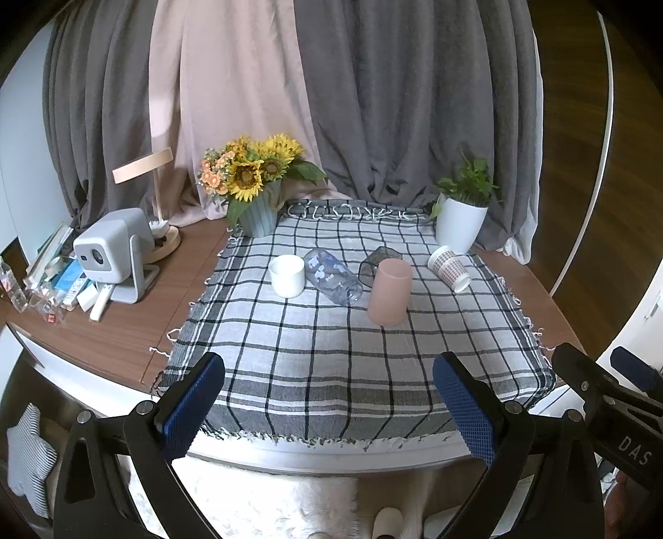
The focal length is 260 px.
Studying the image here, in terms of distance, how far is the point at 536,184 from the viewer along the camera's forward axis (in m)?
0.525

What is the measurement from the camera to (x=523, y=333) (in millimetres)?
418

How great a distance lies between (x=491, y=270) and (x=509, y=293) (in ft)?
0.287

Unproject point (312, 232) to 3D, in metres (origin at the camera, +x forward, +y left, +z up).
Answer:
(0.707, 0.045, 0.139)

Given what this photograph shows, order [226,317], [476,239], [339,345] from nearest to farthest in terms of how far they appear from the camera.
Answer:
1. [339,345]
2. [226,317]
3. [476,239]

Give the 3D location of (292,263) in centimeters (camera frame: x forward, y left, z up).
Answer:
(49.9, 7.0, 3.5)

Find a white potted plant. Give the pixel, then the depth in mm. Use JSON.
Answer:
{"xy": [462, 220], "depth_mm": 575}

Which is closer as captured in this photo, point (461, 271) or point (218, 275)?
point (461, 271)

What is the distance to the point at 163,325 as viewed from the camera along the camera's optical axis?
425 mm

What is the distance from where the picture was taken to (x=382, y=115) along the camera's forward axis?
578mm

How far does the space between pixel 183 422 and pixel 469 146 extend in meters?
0.793

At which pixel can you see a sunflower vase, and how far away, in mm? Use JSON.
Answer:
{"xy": [259, 187], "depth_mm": 506}

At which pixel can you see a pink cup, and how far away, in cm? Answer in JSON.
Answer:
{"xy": [390, 291], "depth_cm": 40.3}

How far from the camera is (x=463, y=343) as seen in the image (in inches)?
16.20

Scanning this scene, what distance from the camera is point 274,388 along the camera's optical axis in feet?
1.132

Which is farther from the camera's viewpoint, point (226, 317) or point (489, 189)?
point (489, 189)

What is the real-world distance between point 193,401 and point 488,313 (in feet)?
1.821

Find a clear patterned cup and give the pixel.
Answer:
(332,277)

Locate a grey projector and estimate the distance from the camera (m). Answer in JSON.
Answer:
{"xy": [114, 253], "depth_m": 0.377}

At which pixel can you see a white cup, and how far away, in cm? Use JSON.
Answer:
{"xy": [287, 275], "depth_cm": 45.5}

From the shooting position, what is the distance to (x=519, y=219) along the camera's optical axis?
58.6cm

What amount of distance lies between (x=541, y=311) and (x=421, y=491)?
83.3cm

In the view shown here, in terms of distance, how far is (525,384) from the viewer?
327 millimetres
